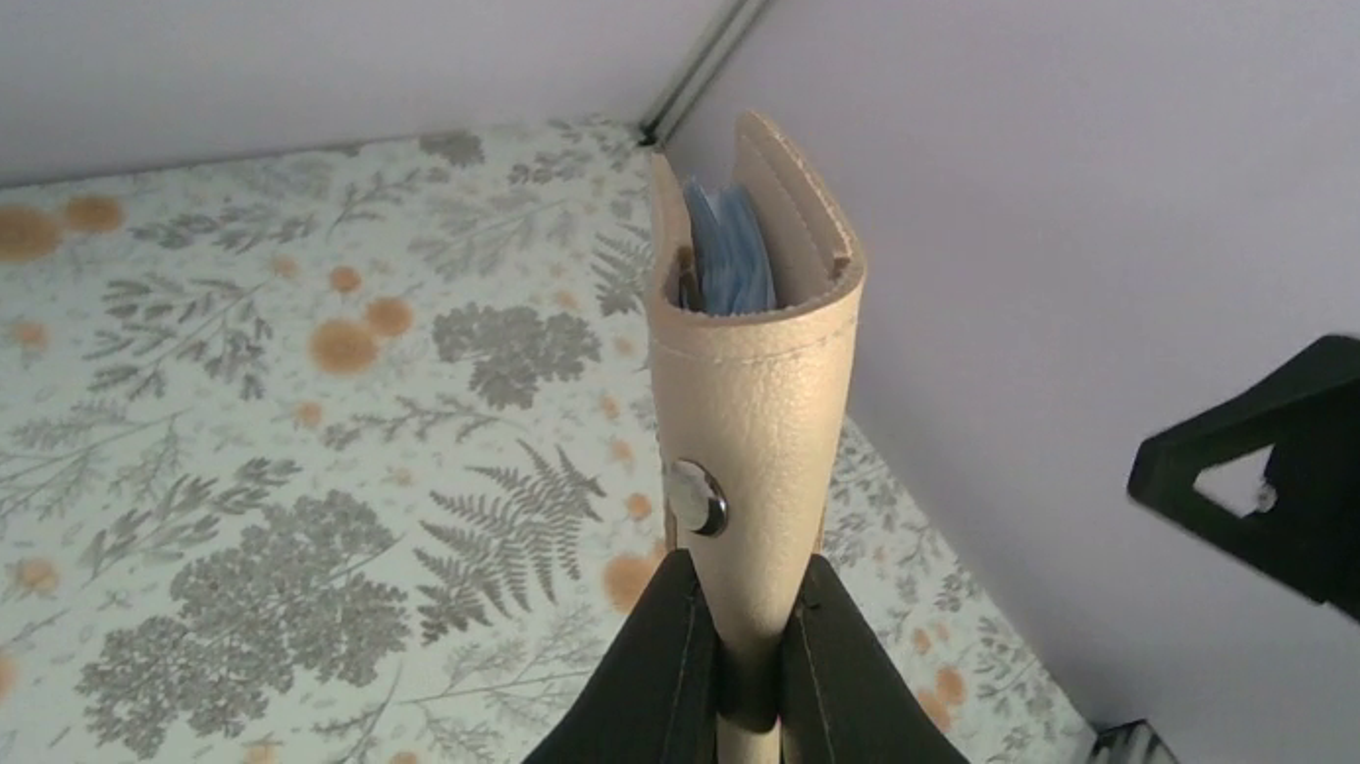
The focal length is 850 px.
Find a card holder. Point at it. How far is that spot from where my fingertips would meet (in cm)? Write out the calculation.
Where the fingertips would meet: at (750, 597), depth ≈ 9.5 cm
Card holder: at (750, 372), depth ≈ 6.8 cm
Ahead = object depth - fingertip depth = 6.8 - 9.5 = -2.7 cm
Right of the fingertips ≈ 0.0 cm
Down from the fingertips ≈ -2.8 cm
Total distance = √(ahead² + right² + down²) = √((-2.7)² + 0.0² + (-2.8)²) = 3.9 cm
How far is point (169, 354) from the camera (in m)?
0.475
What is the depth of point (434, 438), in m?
0.535
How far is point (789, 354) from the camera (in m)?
0.068
